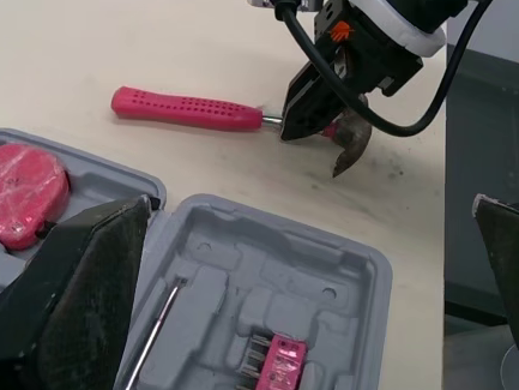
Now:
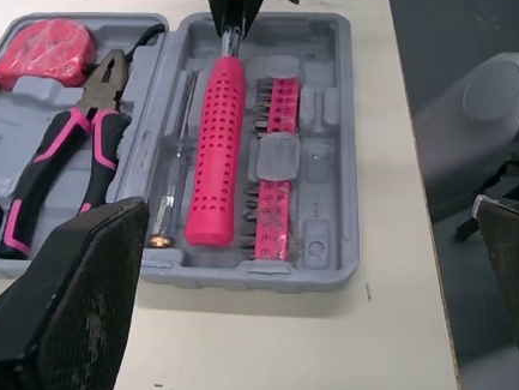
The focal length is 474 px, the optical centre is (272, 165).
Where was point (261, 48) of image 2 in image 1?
[273, 261]
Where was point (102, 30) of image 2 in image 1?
[85, 178]
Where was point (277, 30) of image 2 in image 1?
[299, 249]
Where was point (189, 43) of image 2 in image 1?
[184, 235]
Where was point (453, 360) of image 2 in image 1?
out of view
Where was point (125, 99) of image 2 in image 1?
hidden
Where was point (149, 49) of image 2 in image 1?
hidden
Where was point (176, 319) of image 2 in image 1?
out of view
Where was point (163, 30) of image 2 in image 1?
[156, 208]
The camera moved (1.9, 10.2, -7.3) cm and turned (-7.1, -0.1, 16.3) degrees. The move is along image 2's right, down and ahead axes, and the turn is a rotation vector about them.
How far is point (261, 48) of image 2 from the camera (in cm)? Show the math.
Match in image 1: (273, 261)
Lens distortion: small
Corrected for the turn = (273, 261) rotated by (7.1, 0.1, -16.3) degrees = (292, 198)
Parallax in y = 198 - 48 = 150 px
Pixels from centre = 198 - 165 = 33 px
Depth = (focal length * move down - pixels from centre * move ahead) / parallax = (474 * 10.2 - 33 * (-7.3)) / 150 = (4834.8 - (-240.9)) / 150 = 5075.7 / 150 = 33.8 cm
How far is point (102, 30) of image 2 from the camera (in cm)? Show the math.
Match in image 1: (85, 178)
Lens distortion: small
Corrected for the turn = (85, 178) rotated by (7.1, 0.1, -16.3) degrees = (89, 172)
Parallax in y = 172 - 30 = 142 px
Pixels from centre = 172 - 165 = 7 px
Depth = (focal length * move down - pixels from centre * move ahead) / parallax = (474 * 10.2 - 7 * (-7.3)) / 142 = (4834.8 - (-51.1)) / 142 = 4885.9 / 142 = 34.4 cm
